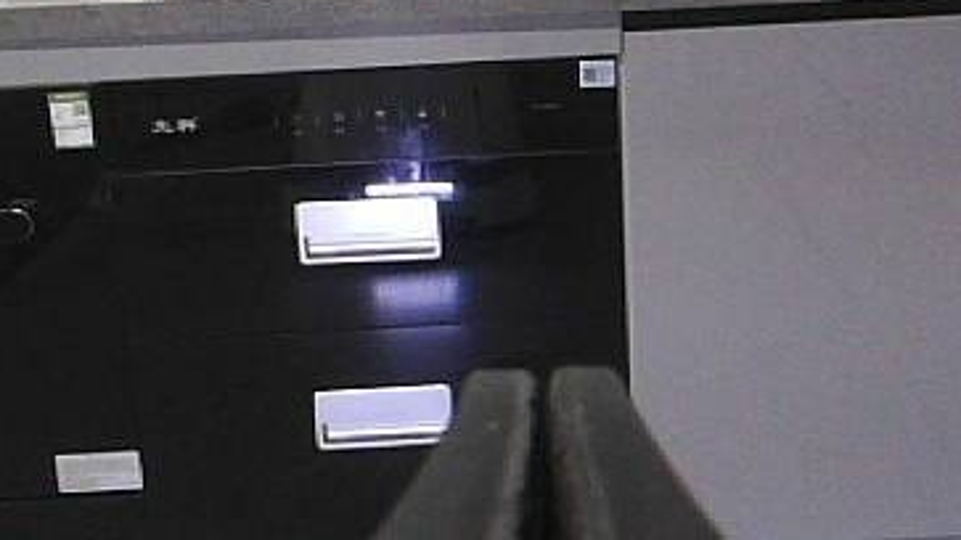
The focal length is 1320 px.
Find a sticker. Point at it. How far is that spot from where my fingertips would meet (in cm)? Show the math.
Where the fingertips would meet: pixel (548, 470), depth ≈ 12.0 cm
Sticker: pixel (83, 472), depth ≈ 157.6 cm
Ahead = object depth − fingertip depth = 157.6 − 12.0 = 145.6 cm
Right of the fingertips ≈ -55.1 cm
Down from the fingertips ≈ 36.4 cm
Distance = √(ahead² + right² + down²) = √(145.6² + (-55.1)² + 36.4²) = 159.9 cm
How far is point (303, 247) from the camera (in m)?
1.502
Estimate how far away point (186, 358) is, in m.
1.537
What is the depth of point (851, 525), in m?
1.615
